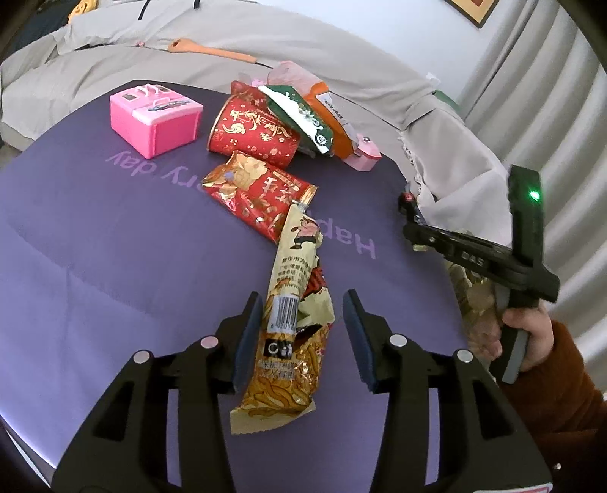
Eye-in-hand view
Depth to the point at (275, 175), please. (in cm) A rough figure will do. 20 cm
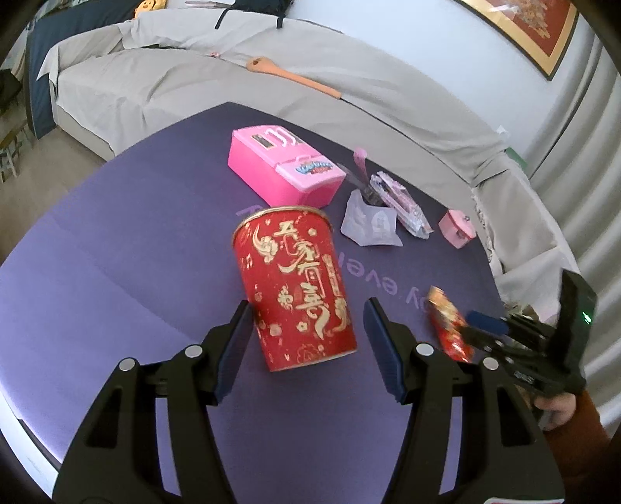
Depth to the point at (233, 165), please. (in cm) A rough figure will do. 24 cm
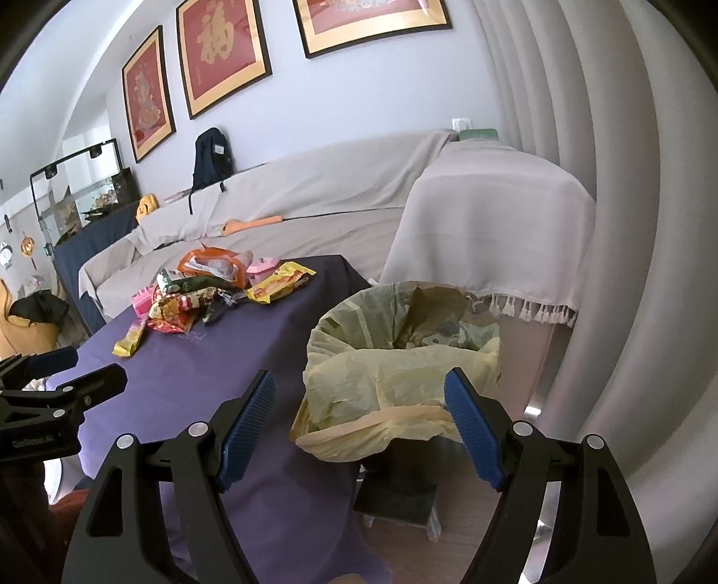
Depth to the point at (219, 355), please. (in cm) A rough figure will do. 32 cm
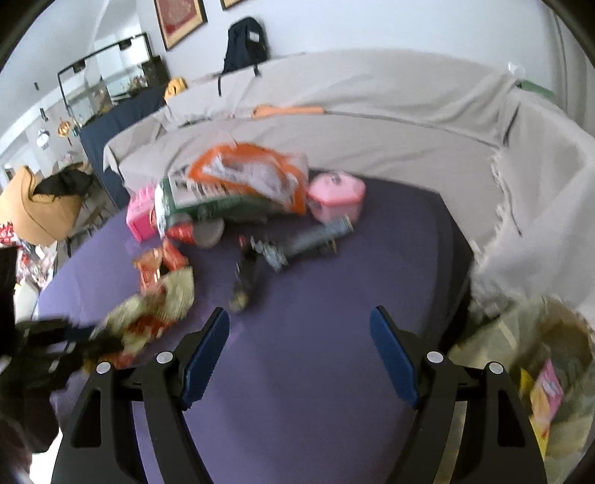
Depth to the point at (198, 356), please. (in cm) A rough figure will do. 7 cm
